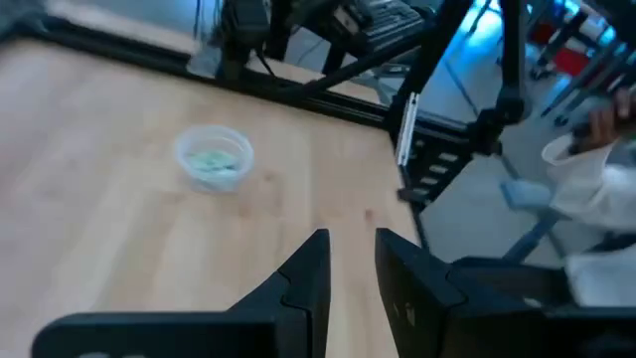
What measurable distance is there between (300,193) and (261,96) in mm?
256

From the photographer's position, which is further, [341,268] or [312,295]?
[341,268]

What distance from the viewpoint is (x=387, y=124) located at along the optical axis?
722mm

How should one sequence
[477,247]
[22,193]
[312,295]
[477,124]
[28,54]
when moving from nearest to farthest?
1. [312,295]
2. [22,193]
3. [28,54]
4. [477,124]
5. [477,247]

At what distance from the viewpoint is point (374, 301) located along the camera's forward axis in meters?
0.429

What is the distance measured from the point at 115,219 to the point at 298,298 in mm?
413

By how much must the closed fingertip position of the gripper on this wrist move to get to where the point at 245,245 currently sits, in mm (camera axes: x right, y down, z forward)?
(-109, 64, 316)

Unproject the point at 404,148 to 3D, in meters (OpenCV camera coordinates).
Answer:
(0.173, -0.069, 0.662)

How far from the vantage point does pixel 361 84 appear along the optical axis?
81.6 cm

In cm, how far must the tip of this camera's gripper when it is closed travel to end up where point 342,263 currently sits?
35.9

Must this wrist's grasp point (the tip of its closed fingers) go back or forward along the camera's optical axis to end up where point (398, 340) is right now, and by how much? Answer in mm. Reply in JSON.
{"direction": "back", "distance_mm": 25}

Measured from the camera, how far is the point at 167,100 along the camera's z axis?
0.564 m

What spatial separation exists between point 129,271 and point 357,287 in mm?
277

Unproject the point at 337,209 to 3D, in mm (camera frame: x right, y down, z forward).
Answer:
(27, 43, 521)

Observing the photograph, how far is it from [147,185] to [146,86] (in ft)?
0.777

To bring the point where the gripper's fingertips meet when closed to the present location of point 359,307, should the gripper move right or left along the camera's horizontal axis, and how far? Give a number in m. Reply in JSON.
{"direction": "right", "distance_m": 0.040}

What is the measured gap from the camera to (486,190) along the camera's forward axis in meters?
2.267

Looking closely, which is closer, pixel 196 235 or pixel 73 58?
pixel 196 235

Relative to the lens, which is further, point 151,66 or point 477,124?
point 477,124

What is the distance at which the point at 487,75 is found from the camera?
348.8 cm

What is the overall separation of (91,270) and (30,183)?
0.149 m

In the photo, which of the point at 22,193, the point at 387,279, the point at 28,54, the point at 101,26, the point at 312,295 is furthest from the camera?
the point at 101,26

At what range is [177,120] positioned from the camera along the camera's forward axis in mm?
540

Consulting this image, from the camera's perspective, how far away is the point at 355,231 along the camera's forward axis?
501 mm

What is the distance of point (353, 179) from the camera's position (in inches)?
22.97

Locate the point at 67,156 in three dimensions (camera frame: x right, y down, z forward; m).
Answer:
(-0.341, -0.035, 0.428)

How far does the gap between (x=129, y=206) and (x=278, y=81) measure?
1.316 ft
